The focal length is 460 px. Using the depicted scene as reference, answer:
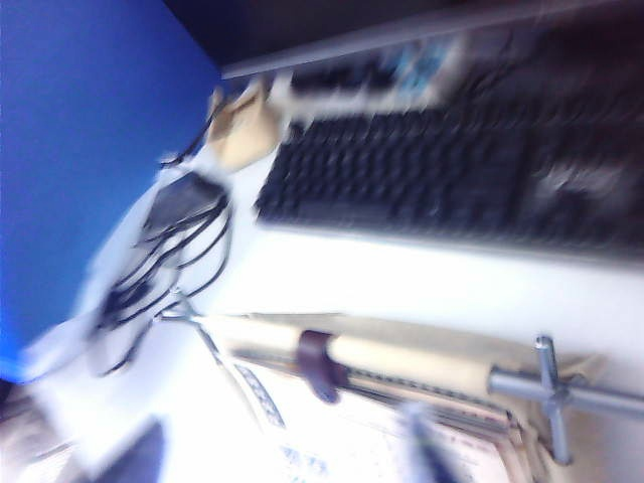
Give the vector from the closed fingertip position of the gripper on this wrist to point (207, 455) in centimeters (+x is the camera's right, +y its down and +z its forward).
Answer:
(-9.5, 14.9, 30.1)

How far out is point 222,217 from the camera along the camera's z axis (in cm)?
57.7

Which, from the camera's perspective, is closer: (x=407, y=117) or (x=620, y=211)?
(x=620, y=211)

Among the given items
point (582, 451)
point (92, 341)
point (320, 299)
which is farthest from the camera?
point (92, 341)

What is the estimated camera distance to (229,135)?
59.8 cm

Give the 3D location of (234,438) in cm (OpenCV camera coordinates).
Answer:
(-7.9, 16.9, 39.1)

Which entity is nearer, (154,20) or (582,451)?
(582,451)

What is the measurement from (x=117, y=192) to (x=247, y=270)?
24.5 centimetres

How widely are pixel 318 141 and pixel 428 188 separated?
0.544 ft

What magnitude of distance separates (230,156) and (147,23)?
0.213 metres

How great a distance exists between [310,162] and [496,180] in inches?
8.13

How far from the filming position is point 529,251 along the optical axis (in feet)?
1.050

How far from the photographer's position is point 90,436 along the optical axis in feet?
1.611

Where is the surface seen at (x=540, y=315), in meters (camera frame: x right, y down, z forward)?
(0.143, 0.051, 0.309)

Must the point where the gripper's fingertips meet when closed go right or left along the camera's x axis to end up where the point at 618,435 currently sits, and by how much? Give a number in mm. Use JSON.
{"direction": "right", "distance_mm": 168}

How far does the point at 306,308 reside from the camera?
42.4 cm

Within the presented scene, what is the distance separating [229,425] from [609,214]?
336 mm

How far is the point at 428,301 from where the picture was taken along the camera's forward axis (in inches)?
14.14

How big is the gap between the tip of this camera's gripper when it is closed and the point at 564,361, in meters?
0.248

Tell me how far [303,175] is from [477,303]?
0.753ft

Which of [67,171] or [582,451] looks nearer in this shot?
[582,451]

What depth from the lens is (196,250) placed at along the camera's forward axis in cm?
56.8

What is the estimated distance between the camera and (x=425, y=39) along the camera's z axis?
13.42 inches

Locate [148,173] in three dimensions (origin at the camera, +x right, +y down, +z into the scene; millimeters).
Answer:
(-251, -93, 643)

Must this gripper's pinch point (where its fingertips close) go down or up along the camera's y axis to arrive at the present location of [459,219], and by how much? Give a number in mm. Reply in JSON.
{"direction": "up", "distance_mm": 53}

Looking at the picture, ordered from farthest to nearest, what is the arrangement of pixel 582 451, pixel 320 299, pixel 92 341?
1. pixel 92 341
2. pixel 320 299
3. pixel 582 451

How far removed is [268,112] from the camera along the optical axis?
598 mm
